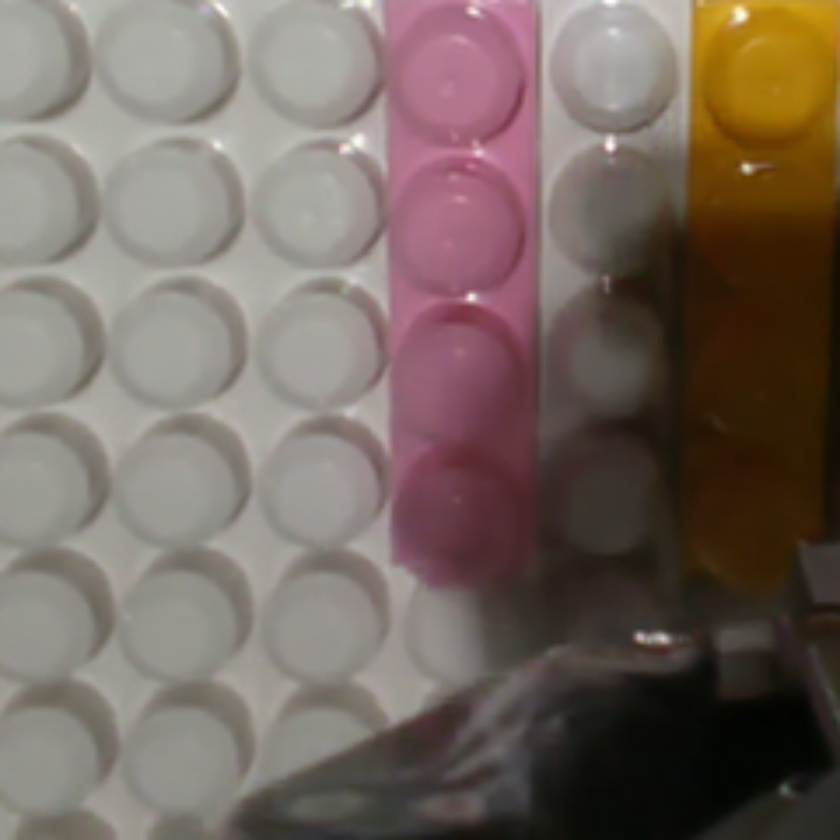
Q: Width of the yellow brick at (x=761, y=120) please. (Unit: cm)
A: A gripper closing on the yellow brick at (x=761, y=120) needs an opening of about 3.0 cm.
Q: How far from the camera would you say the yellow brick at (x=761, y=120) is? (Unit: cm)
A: The yellow brick at (x=761, y=120) lies at roughly 32.4 cm from the camera.
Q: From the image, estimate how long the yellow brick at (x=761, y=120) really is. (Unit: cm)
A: Judging from the image, the yellow brick at (x=761, y=120) is about 12.7 cm long.
